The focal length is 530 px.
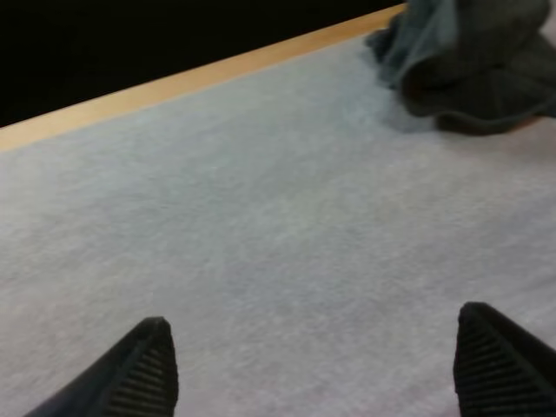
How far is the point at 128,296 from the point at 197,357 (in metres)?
0.09

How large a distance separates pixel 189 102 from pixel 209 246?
0.808ft

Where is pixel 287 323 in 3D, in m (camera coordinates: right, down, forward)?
(0.000, 0.088, 0.442)

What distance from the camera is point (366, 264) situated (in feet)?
1.57

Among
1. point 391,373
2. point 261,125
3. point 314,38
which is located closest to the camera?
point 391,373

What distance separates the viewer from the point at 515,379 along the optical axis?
8.2 centimetres

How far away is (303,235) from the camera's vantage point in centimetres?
50.6

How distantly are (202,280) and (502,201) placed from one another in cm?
29.6

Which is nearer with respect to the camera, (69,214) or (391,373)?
(391,373)

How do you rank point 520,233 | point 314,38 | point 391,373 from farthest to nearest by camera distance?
point 314,38 → point 520,233 → point 391,373

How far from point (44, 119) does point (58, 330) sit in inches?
13.42

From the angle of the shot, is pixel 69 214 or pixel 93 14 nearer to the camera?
pixel 69 214

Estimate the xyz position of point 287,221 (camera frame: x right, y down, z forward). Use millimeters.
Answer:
(0, 3, 521)

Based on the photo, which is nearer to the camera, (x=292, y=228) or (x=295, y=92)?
(x=292, y=228)

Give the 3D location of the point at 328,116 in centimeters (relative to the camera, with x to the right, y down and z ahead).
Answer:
(4.8, -12.0, 62.9)

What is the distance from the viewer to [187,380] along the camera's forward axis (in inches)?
16.35

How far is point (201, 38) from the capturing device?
79.9 centimetres

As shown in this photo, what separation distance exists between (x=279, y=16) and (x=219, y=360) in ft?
1.84

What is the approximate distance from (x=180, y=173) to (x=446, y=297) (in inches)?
12.11

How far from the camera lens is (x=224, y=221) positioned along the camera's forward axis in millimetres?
528

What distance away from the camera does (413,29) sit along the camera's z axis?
2.090 ft

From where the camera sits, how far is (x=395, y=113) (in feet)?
2.04

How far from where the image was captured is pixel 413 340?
424mm
